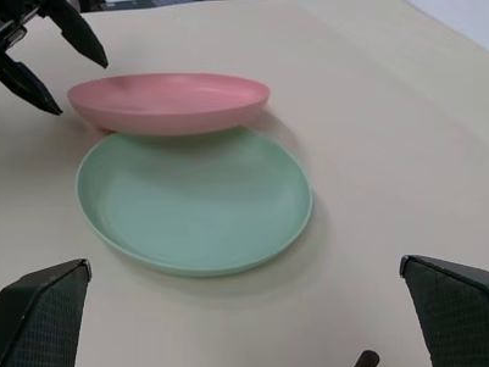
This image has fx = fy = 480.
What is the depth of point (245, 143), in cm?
44.3
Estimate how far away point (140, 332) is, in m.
0.304
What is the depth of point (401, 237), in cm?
38.0
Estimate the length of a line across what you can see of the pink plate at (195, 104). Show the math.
Physical span ≈ 17.1 cm
Opposite edges: (72, 104), (264, 104)
Span in the image = 264 - 72 = 192 px
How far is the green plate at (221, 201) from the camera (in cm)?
38.2
